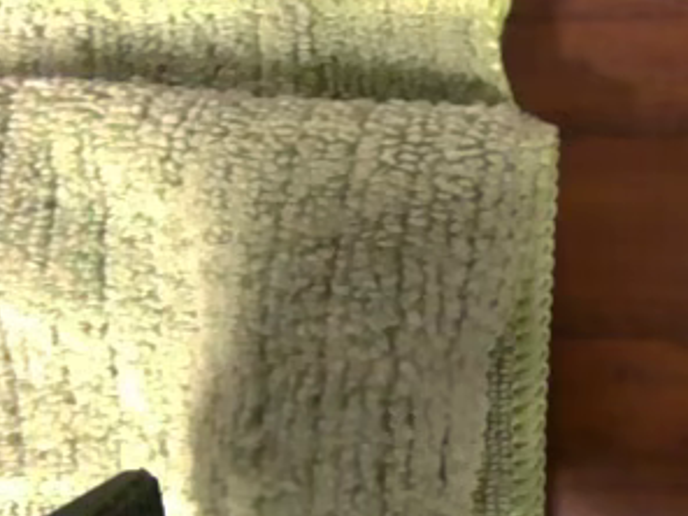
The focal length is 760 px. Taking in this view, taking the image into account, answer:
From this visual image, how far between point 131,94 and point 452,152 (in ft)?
0.15

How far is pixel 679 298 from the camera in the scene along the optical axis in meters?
0.11

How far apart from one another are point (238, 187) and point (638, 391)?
2.56 inches

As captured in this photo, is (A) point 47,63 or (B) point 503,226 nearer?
(B) point 503,226

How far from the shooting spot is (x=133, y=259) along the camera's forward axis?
0.352ft

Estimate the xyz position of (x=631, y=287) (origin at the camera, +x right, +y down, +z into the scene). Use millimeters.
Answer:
(43, 4, 109)

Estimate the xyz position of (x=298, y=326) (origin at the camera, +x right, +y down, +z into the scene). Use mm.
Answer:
(-5, 9, 97)

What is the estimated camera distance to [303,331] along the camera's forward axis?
9.7cm

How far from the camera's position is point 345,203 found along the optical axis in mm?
95

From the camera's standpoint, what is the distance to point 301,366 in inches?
3.81

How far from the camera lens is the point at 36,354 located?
4.49 inches

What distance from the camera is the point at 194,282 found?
0.10 meters

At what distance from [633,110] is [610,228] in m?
0.02

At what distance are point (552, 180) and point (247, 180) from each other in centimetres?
3.9

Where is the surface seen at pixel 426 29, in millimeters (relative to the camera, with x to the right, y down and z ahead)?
(13, -35, 115)

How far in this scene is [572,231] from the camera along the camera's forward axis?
111 millimetres

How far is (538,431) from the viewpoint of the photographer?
10.6 centimetres

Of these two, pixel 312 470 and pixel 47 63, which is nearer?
pixel 312 470

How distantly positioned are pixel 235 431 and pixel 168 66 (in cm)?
6.1

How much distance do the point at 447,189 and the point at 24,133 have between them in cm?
5.9

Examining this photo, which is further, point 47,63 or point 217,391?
point 47,63
